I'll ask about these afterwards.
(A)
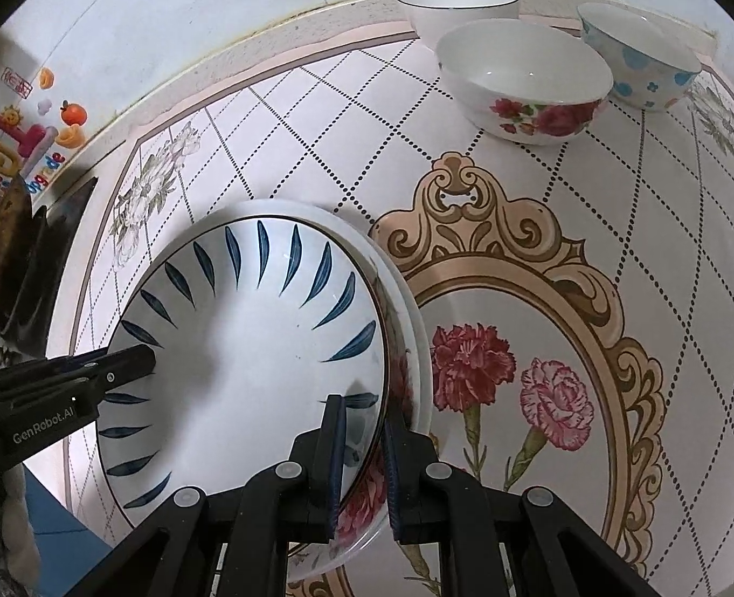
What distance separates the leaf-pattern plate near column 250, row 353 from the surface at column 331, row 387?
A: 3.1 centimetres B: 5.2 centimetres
B
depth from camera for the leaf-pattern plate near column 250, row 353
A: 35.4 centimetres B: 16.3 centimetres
B
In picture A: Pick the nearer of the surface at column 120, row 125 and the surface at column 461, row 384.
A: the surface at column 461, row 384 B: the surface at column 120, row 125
A
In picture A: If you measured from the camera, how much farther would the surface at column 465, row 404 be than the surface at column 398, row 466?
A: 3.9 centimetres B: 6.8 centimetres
B
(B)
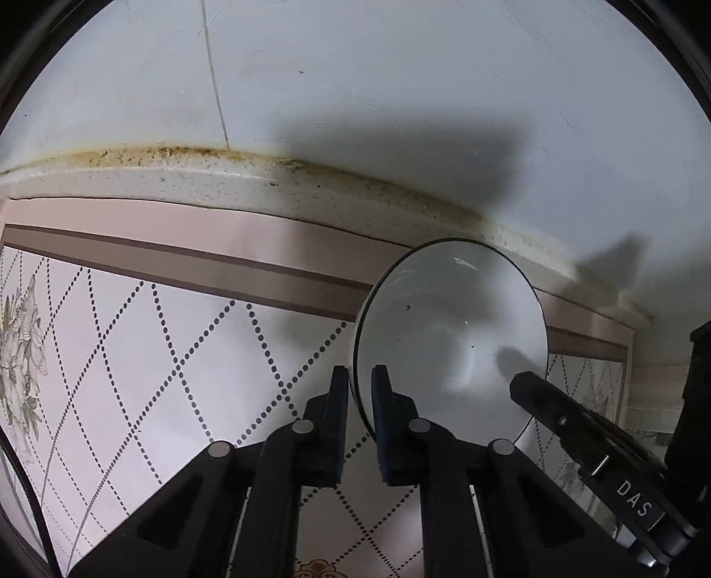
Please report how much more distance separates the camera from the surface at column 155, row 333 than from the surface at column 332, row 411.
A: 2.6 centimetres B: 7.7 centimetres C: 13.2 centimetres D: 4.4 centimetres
D
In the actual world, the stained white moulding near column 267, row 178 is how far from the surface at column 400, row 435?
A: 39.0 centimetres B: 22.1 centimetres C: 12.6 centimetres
C
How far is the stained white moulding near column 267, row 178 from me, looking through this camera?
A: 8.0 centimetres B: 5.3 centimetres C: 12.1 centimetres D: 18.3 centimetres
C
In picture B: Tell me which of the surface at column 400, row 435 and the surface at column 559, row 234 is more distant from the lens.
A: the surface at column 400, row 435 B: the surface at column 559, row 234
B
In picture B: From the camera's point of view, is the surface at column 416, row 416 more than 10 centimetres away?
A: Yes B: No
B
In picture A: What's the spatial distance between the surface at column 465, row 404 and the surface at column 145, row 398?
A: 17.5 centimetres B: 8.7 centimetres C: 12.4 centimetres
A
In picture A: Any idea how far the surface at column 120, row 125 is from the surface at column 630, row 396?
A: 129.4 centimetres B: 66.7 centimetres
B
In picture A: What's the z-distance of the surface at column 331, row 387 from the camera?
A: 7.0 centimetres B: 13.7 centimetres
B
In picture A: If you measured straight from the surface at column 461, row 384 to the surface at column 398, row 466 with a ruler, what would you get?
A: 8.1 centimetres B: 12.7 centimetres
A
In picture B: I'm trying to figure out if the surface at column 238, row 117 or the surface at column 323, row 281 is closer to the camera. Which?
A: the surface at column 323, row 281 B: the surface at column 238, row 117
B
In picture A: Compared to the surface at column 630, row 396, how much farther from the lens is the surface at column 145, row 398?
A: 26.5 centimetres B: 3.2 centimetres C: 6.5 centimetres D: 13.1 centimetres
B
